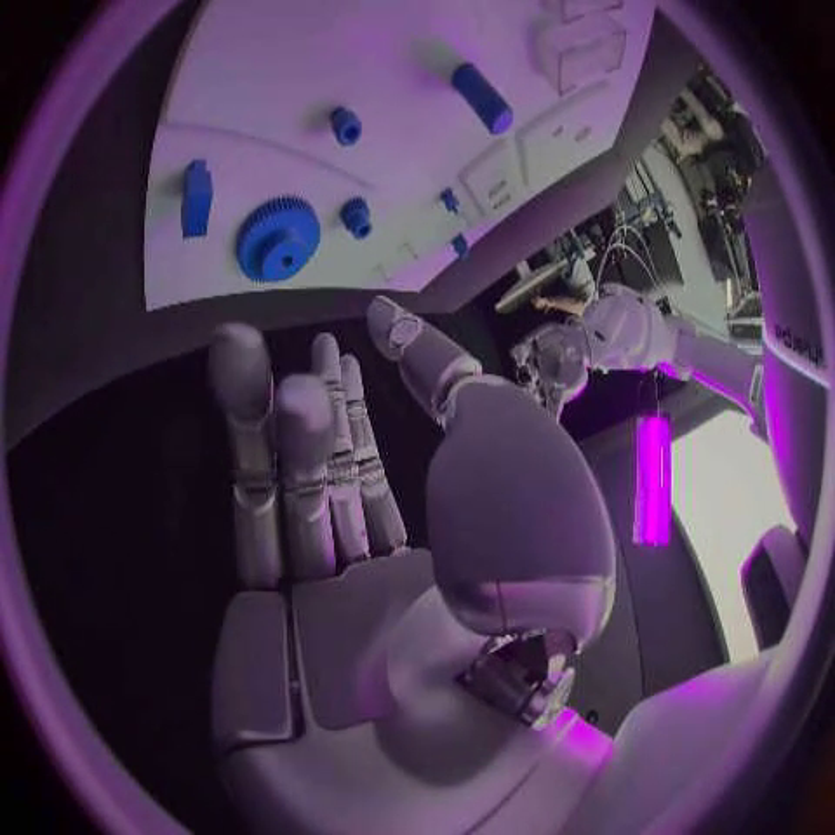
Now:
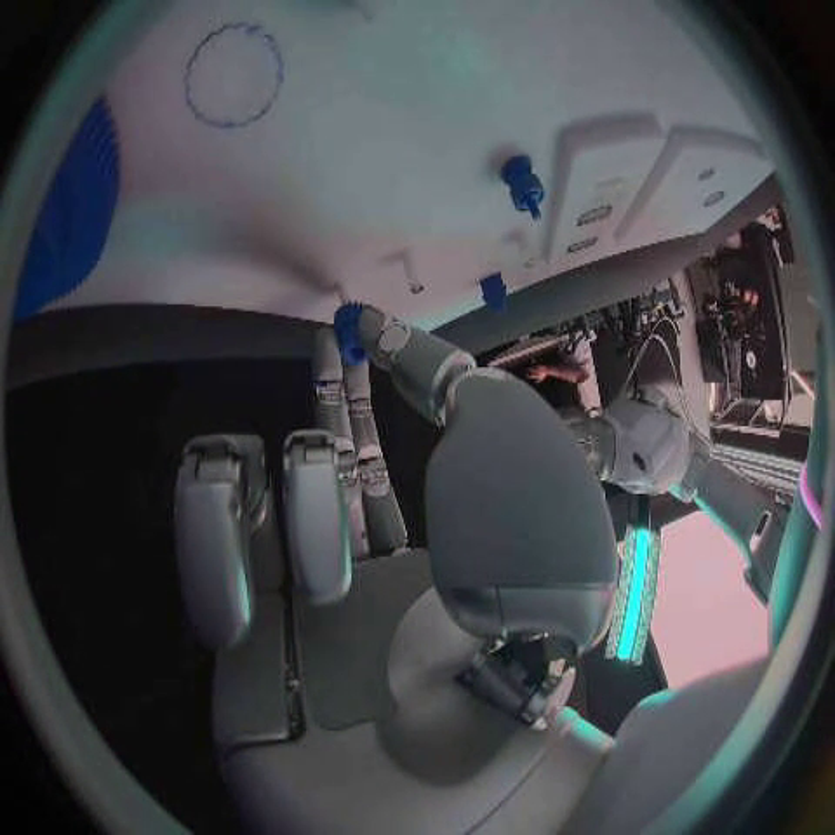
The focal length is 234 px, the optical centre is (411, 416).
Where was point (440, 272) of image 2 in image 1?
[426, 245]
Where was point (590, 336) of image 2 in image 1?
[586, 256]
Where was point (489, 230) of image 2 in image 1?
[444, 219]
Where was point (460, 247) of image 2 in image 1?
[432, 231]
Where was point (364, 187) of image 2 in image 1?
[388, 226]
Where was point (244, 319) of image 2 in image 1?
[330, 294]
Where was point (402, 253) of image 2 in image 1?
[405, 243]
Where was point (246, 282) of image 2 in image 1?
[340, 273]
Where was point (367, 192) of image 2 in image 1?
[389, 227]
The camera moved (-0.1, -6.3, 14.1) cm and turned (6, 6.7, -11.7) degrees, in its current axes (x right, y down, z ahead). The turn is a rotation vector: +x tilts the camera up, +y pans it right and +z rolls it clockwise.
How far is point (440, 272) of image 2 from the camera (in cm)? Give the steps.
In image 1: (426, 245)
Lens distortion: too large to triangulate
Estimated depth: about 14.9 cm
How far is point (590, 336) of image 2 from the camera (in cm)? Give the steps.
In image 1: (586, 256)
Lens distortion: too large to triangulate
Estimated depth: about 104.1 cm
